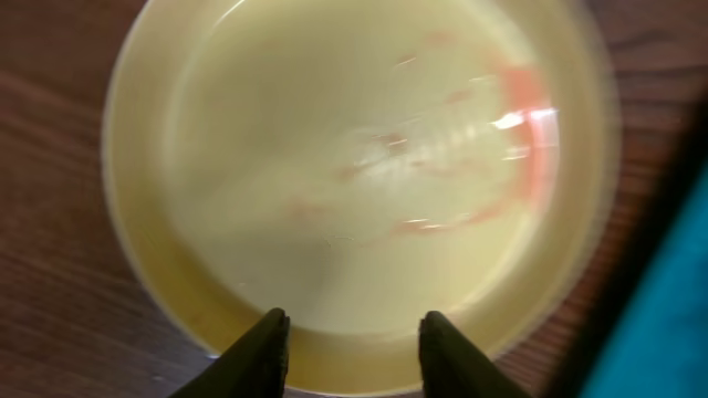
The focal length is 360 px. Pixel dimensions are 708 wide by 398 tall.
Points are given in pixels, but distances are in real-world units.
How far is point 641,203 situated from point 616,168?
2.0 cm

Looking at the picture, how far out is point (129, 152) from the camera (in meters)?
0.132

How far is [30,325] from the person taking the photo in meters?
0.146

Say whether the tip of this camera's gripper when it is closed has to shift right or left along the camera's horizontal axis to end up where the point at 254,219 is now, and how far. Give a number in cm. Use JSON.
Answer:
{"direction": "left", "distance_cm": 3.9}

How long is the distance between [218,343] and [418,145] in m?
0.112

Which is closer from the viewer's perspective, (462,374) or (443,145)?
(462,374)

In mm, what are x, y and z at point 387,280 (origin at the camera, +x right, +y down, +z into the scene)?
(13, 34, 152)

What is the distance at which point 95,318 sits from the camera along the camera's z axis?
5.81 inches

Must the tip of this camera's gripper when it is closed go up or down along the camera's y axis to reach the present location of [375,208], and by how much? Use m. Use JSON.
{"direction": "up", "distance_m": 0.030}

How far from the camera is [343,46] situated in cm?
13.3

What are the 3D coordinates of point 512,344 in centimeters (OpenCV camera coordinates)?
(7.1, 6.6, 16.2)

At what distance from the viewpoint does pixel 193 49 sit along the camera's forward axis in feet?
0.425

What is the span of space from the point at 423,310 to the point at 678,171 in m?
0.124

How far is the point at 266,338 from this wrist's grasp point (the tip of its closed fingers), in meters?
0.028

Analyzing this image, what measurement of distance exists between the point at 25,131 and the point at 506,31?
0.183 m

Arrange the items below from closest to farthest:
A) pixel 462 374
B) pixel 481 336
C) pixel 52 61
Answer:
pixel 462 374
pixel 52 61
pixel 481 336

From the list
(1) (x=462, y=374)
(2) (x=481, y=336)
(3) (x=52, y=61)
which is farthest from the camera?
(2) (x=481, y=336)

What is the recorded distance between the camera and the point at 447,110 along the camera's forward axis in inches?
5.50

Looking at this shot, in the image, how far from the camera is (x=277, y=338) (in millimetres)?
81

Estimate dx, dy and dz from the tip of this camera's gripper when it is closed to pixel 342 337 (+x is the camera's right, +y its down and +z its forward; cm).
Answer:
(-0.5, 2.5, 5.9)

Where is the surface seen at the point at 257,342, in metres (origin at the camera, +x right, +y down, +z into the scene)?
(-0.020, 0.029, 0.073)

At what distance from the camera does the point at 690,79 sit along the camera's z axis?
0.475 feet

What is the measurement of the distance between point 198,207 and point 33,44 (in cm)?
7.9

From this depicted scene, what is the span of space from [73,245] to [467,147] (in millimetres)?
161

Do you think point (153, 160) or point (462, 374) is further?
point (153, 160)

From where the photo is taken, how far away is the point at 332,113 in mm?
138

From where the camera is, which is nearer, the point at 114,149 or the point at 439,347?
the point at 439,347
